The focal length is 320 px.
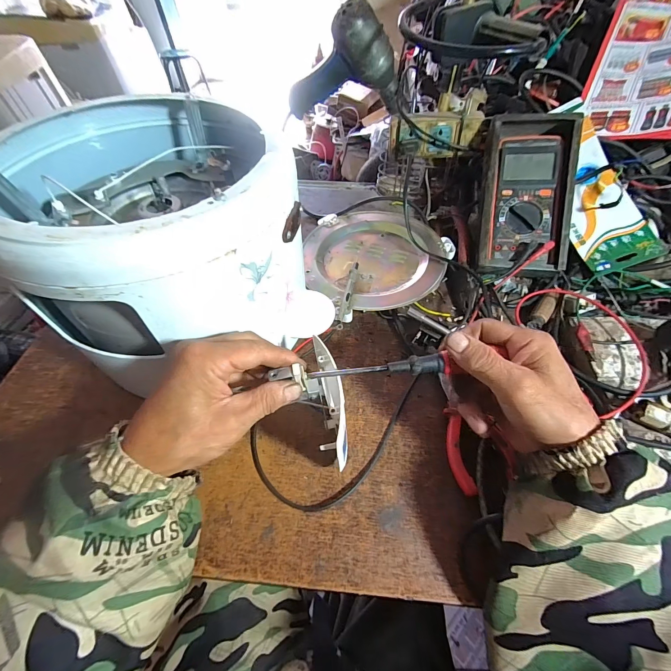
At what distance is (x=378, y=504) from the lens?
0.972 ft

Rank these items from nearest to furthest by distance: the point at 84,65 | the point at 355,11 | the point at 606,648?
the point at 606,648
the point at 355,11
the point at 84,65

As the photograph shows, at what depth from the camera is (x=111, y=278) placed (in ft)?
0.673

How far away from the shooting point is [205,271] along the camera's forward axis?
0.227 metres

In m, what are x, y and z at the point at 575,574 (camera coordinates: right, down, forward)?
(0.157, 0.156, 0.211)

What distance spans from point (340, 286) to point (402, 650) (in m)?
0.510

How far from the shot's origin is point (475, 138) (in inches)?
18.51

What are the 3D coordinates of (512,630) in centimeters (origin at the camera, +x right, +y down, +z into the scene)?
(12.5, 20.9, 22.9)

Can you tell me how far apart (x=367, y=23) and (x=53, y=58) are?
2144 mm

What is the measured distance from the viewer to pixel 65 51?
1.641 metres

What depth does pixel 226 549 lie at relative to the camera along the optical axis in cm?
27.2

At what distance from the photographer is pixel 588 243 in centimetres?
43.9

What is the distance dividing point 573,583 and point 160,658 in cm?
53.2

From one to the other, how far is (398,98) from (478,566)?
0.582 m

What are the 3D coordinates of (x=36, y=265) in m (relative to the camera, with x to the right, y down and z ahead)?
(-0.184, -0.043, 0.199)

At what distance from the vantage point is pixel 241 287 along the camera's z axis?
0.259 metres

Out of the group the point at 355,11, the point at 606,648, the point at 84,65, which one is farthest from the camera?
the point at 84,65

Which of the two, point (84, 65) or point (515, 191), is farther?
point (84, 65)

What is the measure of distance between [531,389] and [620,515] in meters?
0.092

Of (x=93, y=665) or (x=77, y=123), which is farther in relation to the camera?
(x=77, y=123)

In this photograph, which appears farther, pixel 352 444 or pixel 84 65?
pixel 84 65

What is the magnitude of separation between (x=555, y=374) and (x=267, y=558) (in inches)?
10.65

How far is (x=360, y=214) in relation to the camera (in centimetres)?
52.7
